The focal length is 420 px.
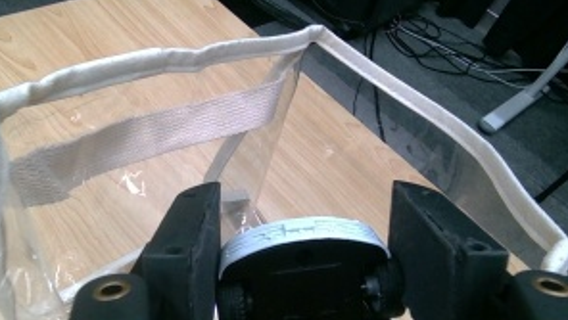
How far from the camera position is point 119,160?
21.4 cm

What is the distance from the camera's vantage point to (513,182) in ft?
0.629

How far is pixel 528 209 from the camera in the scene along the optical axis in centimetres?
17.3

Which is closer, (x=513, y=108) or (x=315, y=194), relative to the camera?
(x=315, y=194)

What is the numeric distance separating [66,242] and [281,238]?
273mm

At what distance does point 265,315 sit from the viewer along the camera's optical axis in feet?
0.291

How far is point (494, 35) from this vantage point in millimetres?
1806

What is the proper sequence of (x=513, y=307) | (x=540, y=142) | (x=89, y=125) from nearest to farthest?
(x=513, y=307)
(x=89, y=125)
(x=540, y=142)

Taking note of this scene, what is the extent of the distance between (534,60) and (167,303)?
2071mm

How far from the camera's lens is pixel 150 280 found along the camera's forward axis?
0.225ft

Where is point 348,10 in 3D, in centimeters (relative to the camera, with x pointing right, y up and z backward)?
(23.0, 53.9, -154.3)

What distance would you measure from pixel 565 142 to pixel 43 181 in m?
1.818

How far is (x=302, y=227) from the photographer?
0.093 m

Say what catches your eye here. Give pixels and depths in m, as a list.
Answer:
- toy car (302,290): 0.089 m
- open bag (154,60): 0.175 m
- white strap (144,135): 0.227 m

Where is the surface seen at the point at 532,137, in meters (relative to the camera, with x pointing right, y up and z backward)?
(0.908, 0.083, -1.553)

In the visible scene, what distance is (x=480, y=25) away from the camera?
1.929m

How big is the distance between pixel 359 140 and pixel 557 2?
5.449 feet

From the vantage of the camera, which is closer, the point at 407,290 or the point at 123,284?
the point at 123,284
